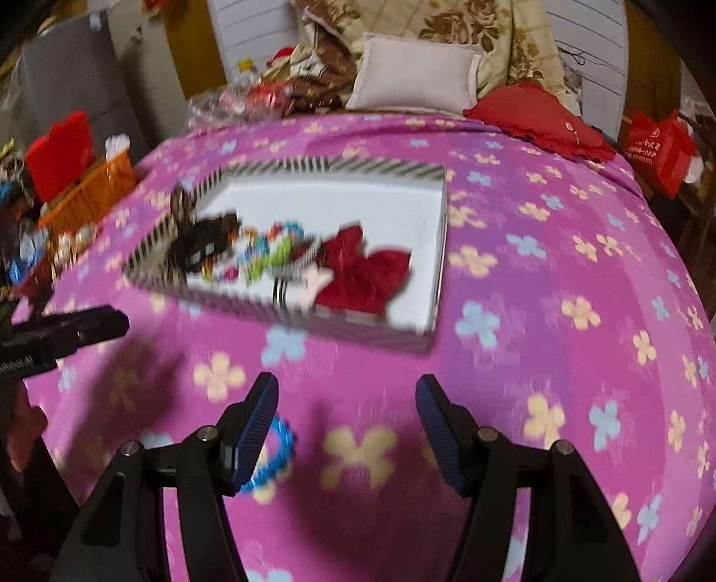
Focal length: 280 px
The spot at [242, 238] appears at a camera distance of 28.8cm.
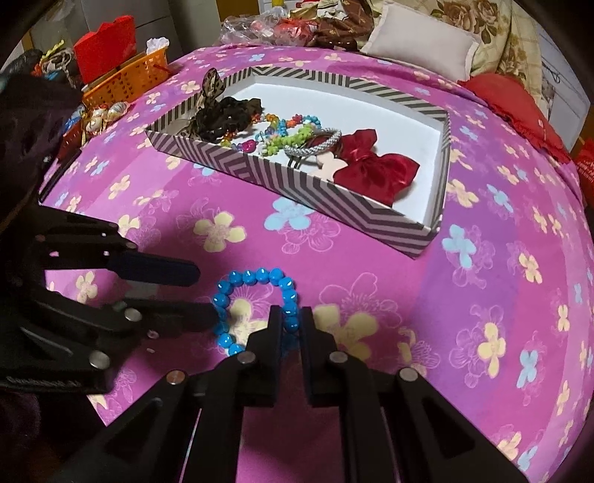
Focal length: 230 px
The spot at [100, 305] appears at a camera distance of 15.1cm.
